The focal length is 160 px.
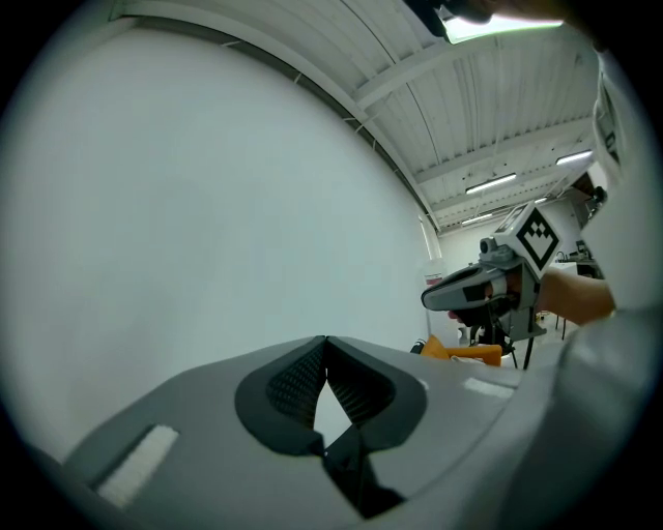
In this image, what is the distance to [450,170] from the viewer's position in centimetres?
208.2

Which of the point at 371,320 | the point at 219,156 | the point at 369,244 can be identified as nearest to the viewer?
the point at 219,156

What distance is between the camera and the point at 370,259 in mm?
879

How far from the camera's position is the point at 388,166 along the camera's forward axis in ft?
6.786

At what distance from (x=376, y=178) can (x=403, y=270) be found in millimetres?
933

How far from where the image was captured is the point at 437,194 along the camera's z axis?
3.248 m

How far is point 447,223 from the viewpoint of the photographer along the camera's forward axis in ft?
16.992

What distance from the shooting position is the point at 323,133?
0.891m

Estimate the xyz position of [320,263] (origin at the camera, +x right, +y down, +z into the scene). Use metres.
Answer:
(-0.040, 0.000, 0.579)

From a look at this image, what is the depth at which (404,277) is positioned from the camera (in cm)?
126.4

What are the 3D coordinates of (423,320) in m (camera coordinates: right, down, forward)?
(0.953, 0.593, 1.438)

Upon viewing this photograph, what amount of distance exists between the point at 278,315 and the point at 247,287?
114mm

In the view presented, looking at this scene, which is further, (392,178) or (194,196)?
(392,178)

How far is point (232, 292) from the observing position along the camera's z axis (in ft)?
1.103

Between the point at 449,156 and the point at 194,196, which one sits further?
the point at 449,156

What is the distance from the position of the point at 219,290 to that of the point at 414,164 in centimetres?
303.2

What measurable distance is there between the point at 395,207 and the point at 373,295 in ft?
4.065
